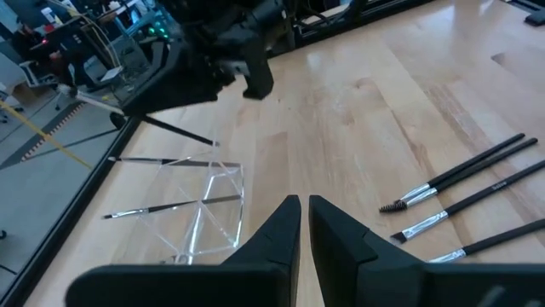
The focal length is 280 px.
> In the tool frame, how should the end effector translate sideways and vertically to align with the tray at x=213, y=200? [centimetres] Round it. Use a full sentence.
Aligning the claw with the tray at x=213, y=200 in the gripper's frame takes 9 centimetres left and 12 centimetres down.
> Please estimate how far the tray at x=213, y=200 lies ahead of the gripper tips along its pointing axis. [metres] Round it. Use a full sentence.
To be level with the tray at x=213, y=200, the gripper must still advance 0.22 metres.
